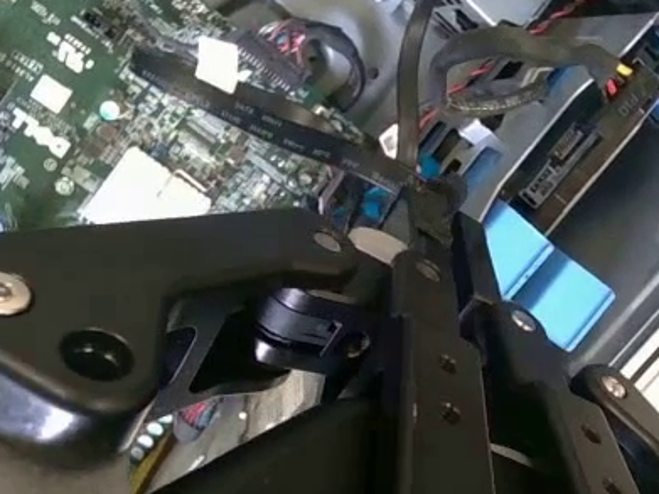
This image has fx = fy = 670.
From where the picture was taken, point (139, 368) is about 7.2 centimetres away.
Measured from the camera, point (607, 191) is 28.3 centimetres away.
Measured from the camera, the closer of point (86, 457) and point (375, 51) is point (86, 457).
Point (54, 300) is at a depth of 7.5 centimetres.
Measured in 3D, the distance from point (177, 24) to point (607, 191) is 20.5 centimetres.
